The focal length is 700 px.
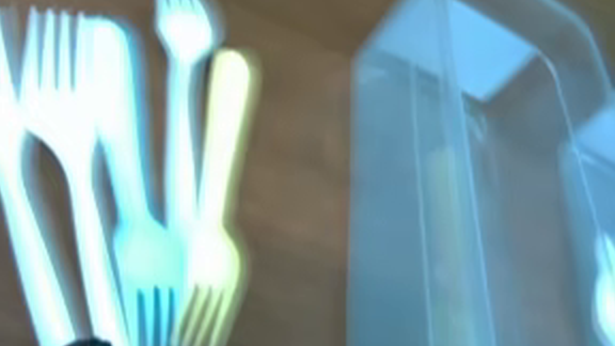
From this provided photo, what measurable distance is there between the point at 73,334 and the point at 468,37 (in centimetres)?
27.8

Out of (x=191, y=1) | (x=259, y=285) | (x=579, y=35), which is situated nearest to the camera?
(x=259, y=285)

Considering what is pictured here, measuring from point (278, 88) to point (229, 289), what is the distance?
129mm

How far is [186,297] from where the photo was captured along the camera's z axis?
0.283 meters

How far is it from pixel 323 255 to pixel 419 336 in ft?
0.198

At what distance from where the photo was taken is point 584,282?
42.1 centimetres

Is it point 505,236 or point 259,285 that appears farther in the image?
point 505,236

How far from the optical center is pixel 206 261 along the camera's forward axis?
11.62 inches

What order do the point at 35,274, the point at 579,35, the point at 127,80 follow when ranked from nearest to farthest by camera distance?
1. the point at 35,274
2. the point at 127,80
3. the point at 579,35

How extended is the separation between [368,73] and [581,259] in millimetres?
184

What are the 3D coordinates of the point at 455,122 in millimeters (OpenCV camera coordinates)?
(65, -22, 300)

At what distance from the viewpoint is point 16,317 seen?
256mm

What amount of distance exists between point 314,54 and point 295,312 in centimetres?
16.8

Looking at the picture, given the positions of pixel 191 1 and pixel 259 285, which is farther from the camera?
pixel 191 1

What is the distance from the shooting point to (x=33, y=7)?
330 mm

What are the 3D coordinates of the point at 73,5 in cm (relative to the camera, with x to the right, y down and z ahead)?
(-10.5, -7.8, 34.3)

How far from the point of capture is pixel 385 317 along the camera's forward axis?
1.089 feet

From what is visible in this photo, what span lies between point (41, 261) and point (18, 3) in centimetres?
12.6

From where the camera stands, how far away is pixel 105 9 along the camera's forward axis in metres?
0.352

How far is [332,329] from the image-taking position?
314 mm

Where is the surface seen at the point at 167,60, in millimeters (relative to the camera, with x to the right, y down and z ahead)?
(-65, -55, 352)

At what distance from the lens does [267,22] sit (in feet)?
1.343
